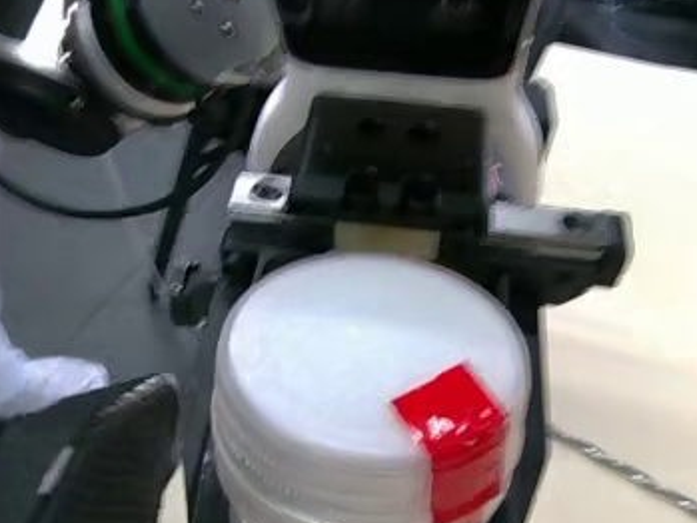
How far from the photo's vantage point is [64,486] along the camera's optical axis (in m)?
0.07

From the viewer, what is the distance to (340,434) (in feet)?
0.26

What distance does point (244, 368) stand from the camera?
0.284 ft

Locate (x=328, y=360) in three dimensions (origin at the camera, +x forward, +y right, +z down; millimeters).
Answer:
(87, -2, 11)

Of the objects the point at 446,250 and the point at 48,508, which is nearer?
the point at 48,508

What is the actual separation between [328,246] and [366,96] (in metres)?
0.03

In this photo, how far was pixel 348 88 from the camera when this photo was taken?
5.90 inches

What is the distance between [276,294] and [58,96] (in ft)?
0.83

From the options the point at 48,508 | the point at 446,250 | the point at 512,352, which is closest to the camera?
the point at 48,508

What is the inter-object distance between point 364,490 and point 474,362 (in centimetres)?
2.1

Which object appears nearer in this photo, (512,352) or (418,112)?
(512,352)

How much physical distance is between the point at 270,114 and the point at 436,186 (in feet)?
0.14

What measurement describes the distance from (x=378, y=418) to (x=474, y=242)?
0.227 feet

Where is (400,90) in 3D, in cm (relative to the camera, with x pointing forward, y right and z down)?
(14.8, 1.0, -3.1)

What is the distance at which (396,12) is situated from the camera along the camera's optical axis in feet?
0.42

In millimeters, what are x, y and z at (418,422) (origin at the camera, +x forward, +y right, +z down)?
(81, 7, 17)

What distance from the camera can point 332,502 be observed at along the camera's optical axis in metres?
0.08

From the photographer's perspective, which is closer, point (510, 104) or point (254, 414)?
point (254, 414)

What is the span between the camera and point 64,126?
32.9cm

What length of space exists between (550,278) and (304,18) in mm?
63

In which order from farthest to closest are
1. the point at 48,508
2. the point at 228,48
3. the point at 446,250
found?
the point at 228,48 > the point at 446,250 > the point at 48,508

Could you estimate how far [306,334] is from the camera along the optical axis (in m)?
0.09

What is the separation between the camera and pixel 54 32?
316 mm
